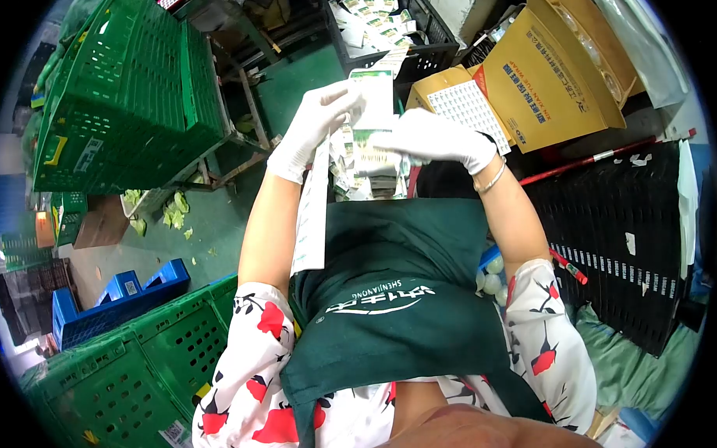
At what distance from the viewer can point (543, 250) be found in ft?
0.91

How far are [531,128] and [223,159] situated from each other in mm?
1423

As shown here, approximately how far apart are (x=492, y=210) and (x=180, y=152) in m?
0.82

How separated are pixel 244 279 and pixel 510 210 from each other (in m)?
0.39

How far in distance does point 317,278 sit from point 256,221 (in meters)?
0.24

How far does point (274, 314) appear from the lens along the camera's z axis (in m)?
0.27

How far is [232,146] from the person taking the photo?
1140mm

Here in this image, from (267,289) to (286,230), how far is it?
0.09m

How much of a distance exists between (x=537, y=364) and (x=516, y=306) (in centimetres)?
10.4

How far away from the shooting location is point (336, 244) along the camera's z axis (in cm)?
51.1

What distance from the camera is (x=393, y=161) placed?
31.6 cm

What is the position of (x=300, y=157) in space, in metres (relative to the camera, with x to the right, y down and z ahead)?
(-0.076, -0.089, 0.304)

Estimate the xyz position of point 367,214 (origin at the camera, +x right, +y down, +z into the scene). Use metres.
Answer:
(0.020, -0.021, 0.512)

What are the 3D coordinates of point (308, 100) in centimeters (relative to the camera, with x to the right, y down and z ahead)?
(-6.5, -16.3, 28.1)

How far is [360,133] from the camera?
30.8 centimetres

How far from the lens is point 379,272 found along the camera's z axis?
41.7 centimetres

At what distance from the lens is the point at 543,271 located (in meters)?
0.26

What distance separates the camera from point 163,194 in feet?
3.70
